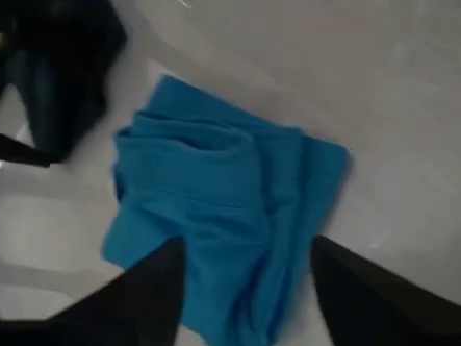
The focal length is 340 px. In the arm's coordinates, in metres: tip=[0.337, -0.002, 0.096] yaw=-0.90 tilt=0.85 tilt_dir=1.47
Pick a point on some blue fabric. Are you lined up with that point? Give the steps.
Blue fabric: at (229, 181)
Where the gripper would land if lowered vertically: (356, 251)
Gap right in the picture ≈ -0.051 m
Gap up in the picture ≈ 0.038 m
Picture right, in the arm's axes = (cos(yaw), sin(yaw)) = (cos(-0.90), sin(-0.90)) = (0.622, -0.783)
Picture up, in the arm's axes = (-sin(yaw), cos(yaw)) = (0.783, 0.622)
Move = gap right × picture right + gap up × picture up = -0.051 × (0.622, -0.783) + 0.038 × (0.783, 0.622) = (-0.002, 0.064) m
Target = tip + move = (0.337, -0.002) + (-0.002, 0.064) = (0.335, 0.062) m
Length of the move = √((-0.002)² + 0.064²) = 0.064 m
Lined up (within 0.02 m)? 0.064 ≥ 0.02, so no
